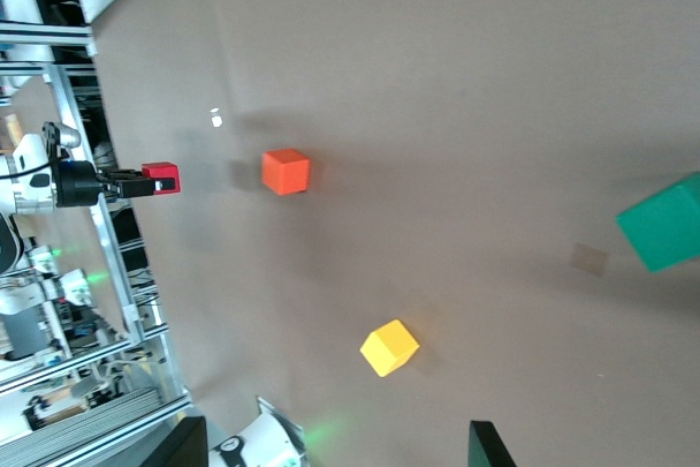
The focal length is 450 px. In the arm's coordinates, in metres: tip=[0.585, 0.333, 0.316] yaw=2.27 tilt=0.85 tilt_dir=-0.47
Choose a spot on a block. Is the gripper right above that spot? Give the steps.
Block: at (684, 221)
Going straight down, the gripper lands at: (633, 229)
Error right in the image ≈ 0.042 m
Error up in the image ≈ 0.028 m
Image right, in the arm's axes = (cos(yaw), sin(yaw)) = (cos(2.27), sin(2.27)) = (-0.644, 0.765)
Image up, in the arm's axes = (-sin(yaw), cos(yaw)) = (-0.765, -0.644)
Move = error right × image right + error up × image up = 0.042 × (-0.644, 0.765) + 0.028 × (-0.765, -0.644) = (-0.048, 0.014) m
Goal = tip + move = (0.585, 0.333) + (-0.048, 0.014) = (0.537, 0.347) m
Distance to move = √((-0.048)² + 0.014²) = 0.050 m
Lined up (within 0.02 m)? 0.050 ≥ 0.02, so no
